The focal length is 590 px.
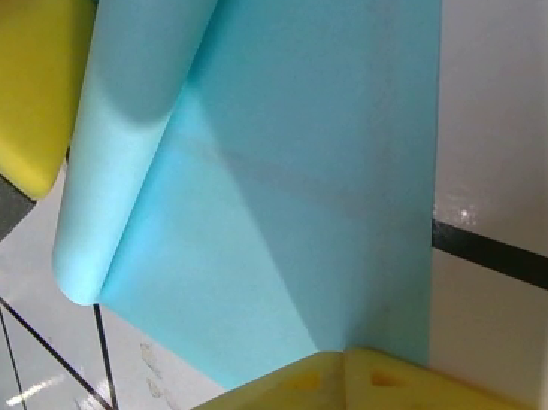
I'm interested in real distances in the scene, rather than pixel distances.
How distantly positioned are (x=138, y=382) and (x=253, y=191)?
3.60 inches

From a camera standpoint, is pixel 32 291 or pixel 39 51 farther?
pixel 32 291

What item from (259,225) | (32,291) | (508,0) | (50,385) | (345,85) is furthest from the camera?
(50,385)

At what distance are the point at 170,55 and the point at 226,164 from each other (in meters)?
0.023

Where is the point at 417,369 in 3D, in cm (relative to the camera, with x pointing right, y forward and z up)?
(2.0, 8.2, -2.3)

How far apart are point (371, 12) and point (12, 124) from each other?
0.208 feet

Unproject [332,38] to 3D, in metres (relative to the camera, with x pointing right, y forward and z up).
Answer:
(0.008, 0.076, 0.022)

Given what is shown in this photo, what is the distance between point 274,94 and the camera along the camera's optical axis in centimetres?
8.8

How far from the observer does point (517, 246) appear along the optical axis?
66 millimetres

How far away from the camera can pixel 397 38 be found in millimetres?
69

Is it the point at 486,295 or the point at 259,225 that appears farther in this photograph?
the point at 259,225

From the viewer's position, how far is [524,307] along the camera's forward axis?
6.8cm

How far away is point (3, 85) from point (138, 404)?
0.108 meters

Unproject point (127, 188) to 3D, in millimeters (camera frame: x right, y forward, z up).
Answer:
(-27, 115, 3)

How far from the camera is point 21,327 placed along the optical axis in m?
0.244

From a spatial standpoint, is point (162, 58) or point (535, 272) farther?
point (162, 58)

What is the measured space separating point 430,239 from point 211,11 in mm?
45

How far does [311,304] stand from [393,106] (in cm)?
4.0

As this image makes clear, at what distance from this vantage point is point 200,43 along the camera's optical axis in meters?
0.098

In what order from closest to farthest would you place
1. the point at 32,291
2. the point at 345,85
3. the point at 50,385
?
the point at 345,85 → the point at 32,291 → the point at 50,385

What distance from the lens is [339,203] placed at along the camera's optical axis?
0.085 metres

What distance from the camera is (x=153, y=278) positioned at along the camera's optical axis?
140 millimetres

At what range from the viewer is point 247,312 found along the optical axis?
114mm
